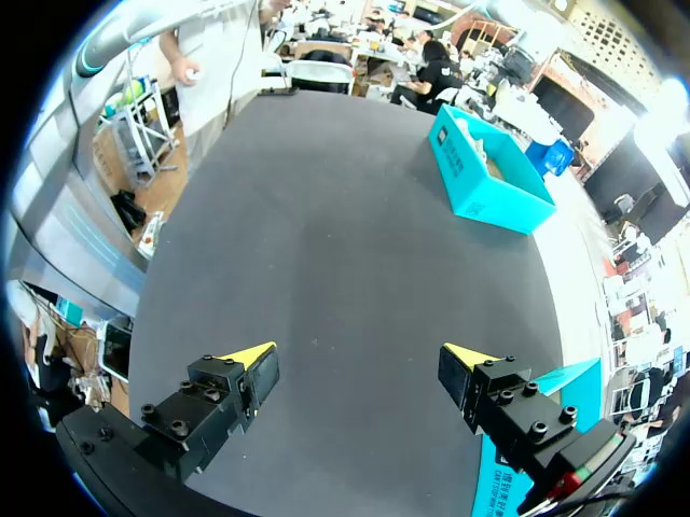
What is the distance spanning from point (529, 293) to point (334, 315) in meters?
0.48

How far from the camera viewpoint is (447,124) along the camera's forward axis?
1.724 feet

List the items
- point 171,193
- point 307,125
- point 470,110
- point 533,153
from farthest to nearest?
point 470,110, point 533,153, point 171,193, point 307,125

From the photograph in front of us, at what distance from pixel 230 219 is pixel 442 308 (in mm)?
432

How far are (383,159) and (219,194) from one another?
40.5 cm

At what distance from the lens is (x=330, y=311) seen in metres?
0.34

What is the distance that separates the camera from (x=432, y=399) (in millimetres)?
310

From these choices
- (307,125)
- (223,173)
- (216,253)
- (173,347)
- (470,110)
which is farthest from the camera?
(470,110)

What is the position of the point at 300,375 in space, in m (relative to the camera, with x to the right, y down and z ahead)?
(-0.086, 0.159, 0.292)

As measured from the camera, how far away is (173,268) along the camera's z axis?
0.31 metres

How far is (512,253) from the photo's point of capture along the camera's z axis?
1.638 feet

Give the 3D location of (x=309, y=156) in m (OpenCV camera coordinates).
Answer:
(-0.122, -0.262, 0.496)

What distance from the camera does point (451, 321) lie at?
379mm

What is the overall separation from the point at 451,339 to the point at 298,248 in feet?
1.02

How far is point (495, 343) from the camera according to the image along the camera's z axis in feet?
1.23

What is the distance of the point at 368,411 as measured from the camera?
0.28 m

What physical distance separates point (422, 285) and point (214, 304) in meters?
0.36

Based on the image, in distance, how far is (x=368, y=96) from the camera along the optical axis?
197.6 cm

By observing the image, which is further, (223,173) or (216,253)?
(223,173)

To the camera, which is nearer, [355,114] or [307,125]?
[307,125]

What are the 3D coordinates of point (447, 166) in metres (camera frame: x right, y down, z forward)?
(0.235, -0.264, 0.536)

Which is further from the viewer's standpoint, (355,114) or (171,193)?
(171,193)

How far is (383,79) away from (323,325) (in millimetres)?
3931
